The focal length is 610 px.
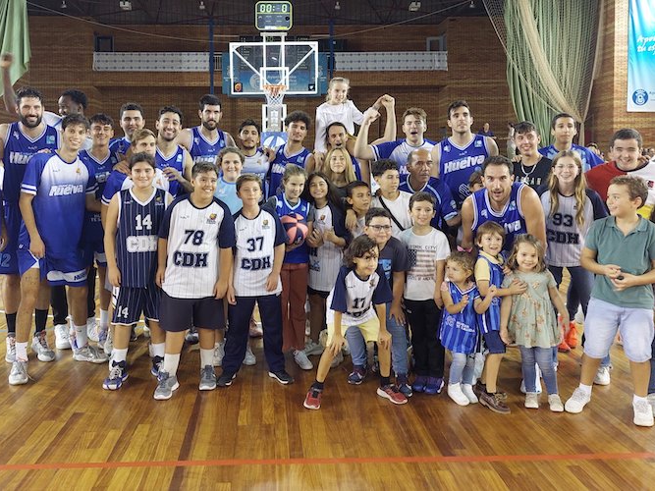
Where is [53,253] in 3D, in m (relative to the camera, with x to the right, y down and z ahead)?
(-1.86, 0.06, 4.11)

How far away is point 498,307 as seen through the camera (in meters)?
3.61

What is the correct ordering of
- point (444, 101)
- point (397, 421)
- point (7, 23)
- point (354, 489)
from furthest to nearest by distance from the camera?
1. point (444, 101)
2. point (7, 23)
3. point (397, 421)
4. point (354, 489)

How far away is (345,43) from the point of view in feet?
64.6

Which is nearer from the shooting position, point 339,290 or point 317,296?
point 339,290

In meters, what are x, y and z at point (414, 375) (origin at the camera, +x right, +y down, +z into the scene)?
(0.58, 0.86, 4.09)

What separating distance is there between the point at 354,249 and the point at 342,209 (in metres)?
0.71

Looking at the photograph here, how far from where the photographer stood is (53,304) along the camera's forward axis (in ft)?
15.5

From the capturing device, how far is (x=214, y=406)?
3559 millimetres

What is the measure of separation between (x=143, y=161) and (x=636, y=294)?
2.87 m

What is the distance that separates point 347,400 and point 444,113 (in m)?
16.7

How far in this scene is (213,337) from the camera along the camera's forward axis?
3.88m

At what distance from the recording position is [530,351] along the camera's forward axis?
3.58 metres

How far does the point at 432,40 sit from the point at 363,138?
16791 mm

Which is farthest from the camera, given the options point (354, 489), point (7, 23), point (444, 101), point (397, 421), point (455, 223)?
point (444, 101)

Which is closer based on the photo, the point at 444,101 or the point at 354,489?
the point at 354,489

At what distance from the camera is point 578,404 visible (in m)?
3.52

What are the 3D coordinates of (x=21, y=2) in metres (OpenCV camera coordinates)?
(-6.61, -5.25, 13.00)

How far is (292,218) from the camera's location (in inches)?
160

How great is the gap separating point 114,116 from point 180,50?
2.96 metres

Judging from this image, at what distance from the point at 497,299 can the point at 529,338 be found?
28 cm

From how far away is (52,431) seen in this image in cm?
316
